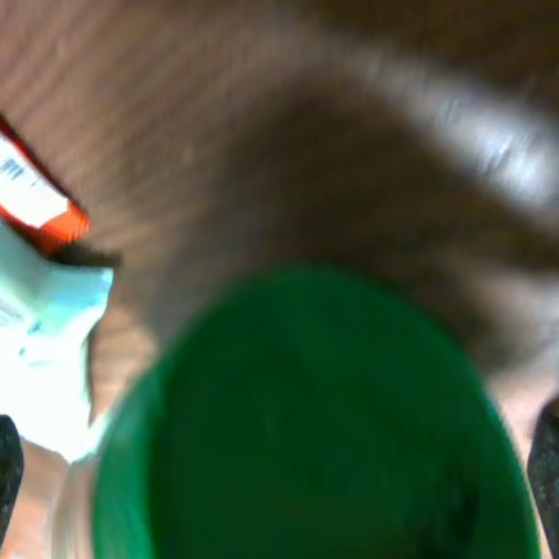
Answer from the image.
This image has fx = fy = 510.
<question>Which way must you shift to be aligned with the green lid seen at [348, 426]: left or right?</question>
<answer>right</answer>
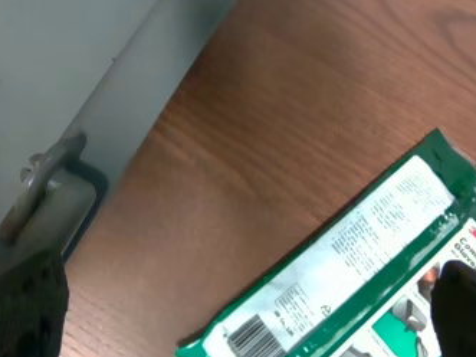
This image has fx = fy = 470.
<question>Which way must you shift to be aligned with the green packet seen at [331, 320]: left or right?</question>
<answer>right</answer>
